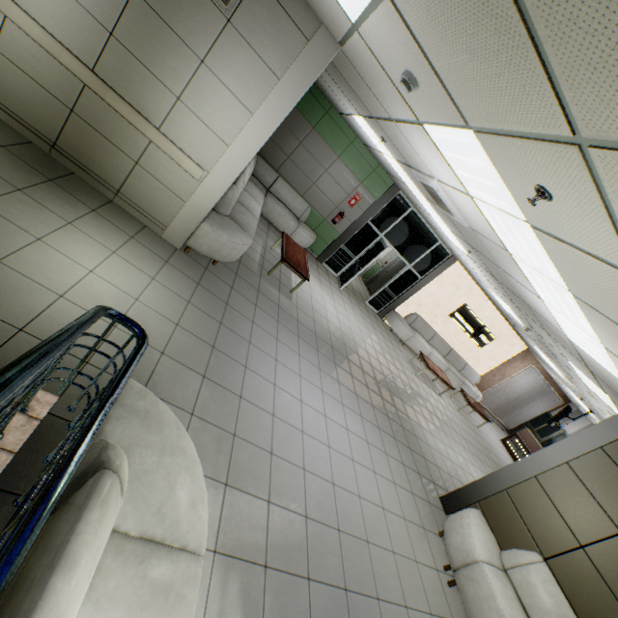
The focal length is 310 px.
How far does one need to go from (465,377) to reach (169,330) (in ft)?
43.3

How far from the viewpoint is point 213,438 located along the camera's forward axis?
2971 millimetres

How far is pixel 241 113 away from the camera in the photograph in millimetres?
3777

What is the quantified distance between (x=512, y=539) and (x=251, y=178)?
9.06 meters

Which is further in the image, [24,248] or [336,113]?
[336,113]

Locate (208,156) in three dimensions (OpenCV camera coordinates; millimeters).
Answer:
(-1310, -1975, 4012)

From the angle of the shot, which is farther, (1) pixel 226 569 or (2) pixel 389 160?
(2) pixel 389 160

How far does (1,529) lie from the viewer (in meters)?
1.65

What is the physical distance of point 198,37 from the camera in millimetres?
3375

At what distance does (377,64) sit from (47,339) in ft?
11.0

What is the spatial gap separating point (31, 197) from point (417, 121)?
4077 mm

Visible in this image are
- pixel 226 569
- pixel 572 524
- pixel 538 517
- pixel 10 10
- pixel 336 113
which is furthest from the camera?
pixel 336 113

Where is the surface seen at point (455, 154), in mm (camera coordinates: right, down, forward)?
(1358, -1439, 2869)

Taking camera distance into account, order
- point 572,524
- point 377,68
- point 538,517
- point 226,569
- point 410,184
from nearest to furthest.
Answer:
point 226,569 → point 377,68 → point 572,524 → point 538,517 → point 410,184

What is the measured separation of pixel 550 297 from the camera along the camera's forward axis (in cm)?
380

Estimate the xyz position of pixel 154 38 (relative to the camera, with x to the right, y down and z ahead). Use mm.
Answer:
(-1685, -2945, 3359)

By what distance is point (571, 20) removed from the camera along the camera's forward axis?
1.01 meters

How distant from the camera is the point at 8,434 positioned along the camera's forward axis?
1.64 meters

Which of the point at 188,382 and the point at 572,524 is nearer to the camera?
the point at 188,382

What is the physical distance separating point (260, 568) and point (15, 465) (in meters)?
1.91

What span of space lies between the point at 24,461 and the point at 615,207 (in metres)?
3.56

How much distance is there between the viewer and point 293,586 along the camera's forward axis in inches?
103

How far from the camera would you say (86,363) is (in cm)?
254
